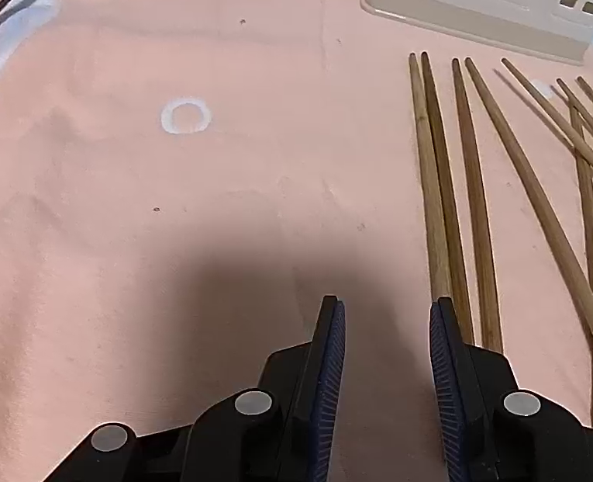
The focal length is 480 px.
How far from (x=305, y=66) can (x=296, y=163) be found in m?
0.078

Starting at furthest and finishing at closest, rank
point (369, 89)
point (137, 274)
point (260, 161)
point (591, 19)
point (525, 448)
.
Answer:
point (591, 19)
point (369, 89)
point (260, 161)
point (137, 274)
point (525, 448)

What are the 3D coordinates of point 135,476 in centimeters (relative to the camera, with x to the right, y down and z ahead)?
(-2.9, 4.0, 7.2)

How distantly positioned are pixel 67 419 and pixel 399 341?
12.2cm

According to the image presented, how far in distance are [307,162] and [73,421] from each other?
14.9 cm

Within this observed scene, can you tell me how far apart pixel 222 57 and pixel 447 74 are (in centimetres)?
14.0

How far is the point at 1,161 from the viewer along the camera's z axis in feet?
0.626

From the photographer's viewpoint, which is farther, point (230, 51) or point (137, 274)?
point (230, 51)

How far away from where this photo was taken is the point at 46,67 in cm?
22.4

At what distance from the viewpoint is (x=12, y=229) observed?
0.175 meters

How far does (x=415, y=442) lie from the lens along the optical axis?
14.9 centimetres

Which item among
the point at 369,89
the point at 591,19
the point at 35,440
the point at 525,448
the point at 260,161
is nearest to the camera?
the point at 525,448

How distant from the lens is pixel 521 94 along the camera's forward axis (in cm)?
27.9

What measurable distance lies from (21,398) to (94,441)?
0.090 metres

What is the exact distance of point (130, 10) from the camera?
0.272 meters

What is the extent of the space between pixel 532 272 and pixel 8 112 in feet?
0.867

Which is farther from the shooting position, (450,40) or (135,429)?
(450,40)

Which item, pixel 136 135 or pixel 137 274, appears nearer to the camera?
pixel 137 274

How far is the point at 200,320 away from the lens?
0.168 meters

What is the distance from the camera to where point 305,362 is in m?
0.097

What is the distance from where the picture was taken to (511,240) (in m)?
0.205

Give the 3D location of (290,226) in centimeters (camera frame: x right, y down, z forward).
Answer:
(-0.3, -0.6, 19.6)

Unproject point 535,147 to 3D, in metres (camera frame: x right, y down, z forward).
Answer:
(0.137, -0.053, 0.248)
